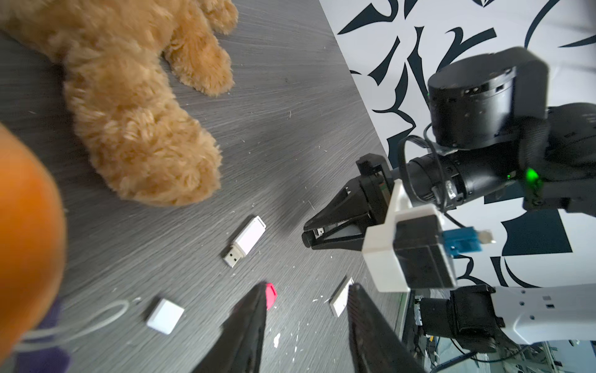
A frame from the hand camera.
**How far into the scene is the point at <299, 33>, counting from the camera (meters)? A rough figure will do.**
Close to 0.44 meters.

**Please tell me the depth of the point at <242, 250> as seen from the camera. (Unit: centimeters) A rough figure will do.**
About 20 centimeters from the camera.

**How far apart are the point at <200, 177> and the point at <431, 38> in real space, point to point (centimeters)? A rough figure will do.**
Looks like 64 centimeters.

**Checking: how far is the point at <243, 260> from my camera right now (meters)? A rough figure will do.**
Somewhere near 0.21 meters.

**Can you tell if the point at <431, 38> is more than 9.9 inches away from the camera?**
Yes

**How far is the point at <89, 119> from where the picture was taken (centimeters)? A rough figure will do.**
It's roughly 11 centimeters from the lens.

